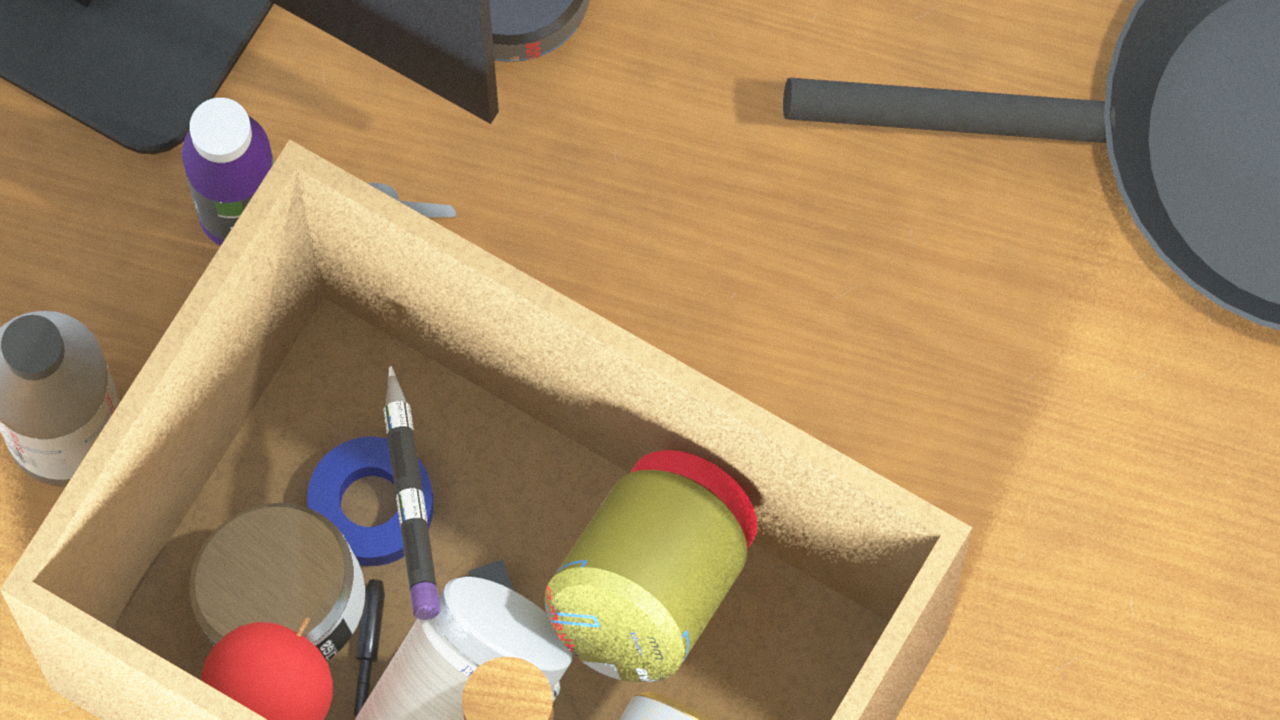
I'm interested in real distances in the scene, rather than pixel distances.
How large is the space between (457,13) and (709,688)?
1.283ft

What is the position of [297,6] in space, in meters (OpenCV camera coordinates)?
(-0.174, -0.180, 2.655)

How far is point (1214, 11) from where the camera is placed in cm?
277.6

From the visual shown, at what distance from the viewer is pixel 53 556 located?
97.78 inches

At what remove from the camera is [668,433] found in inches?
101.93

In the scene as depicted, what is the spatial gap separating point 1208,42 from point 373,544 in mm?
519

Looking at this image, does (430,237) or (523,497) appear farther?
(523,497)

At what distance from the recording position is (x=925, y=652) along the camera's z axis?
8.601 feet

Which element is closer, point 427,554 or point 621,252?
point 427,554

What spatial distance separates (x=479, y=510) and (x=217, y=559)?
146 mm

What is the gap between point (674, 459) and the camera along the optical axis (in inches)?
101.27

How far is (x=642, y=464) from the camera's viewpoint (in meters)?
2.582

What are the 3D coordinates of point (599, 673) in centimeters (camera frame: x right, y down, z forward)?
(-2.1, 16.1, 267.9)

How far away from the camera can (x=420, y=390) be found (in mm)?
2721

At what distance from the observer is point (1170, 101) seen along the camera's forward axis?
276.3 centimetres

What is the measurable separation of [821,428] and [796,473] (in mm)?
199

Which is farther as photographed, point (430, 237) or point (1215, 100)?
point (1215, 100)
